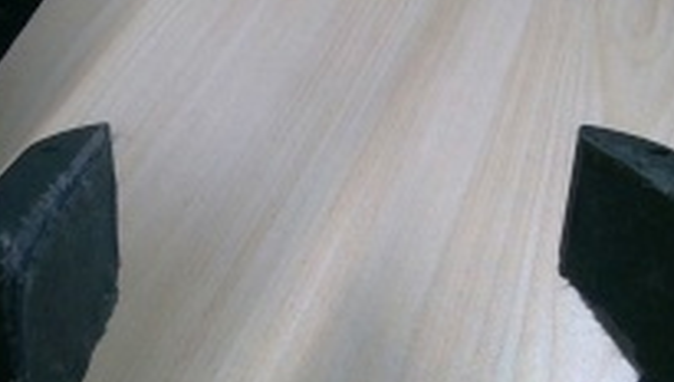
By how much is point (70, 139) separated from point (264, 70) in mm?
125

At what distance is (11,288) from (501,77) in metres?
0.18

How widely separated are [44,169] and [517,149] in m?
0.15

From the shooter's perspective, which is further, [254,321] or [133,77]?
[133,77]

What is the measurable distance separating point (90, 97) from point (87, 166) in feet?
0.40

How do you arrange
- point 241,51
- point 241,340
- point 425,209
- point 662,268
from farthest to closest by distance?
1. point 241,51
2. point 425,209
3. point 241,340
4. point 662,268

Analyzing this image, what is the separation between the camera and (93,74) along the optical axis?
204 mm

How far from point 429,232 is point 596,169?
9.0cm

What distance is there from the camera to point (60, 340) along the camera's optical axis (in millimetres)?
80

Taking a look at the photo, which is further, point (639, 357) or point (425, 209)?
point (425, 209)

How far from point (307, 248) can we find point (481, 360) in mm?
48

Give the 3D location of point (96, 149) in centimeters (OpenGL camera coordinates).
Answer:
(-3.2, 0.5, -9.1)

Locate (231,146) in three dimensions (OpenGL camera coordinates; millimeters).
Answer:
(-30, 12, -196)

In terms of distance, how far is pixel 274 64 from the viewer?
0.703 feet

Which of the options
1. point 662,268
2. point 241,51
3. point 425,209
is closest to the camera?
point 662,268

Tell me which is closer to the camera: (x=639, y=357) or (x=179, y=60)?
(x=639, y=357)

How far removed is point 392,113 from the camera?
0.21 metres

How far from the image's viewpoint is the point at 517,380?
6.66 inches

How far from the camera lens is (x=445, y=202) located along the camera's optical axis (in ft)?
0.64

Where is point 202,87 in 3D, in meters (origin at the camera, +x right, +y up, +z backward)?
(-0.040, 0.031, -0.206)

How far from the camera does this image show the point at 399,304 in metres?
0.18

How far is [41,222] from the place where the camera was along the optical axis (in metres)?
0.07

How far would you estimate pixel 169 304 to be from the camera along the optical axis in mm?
169
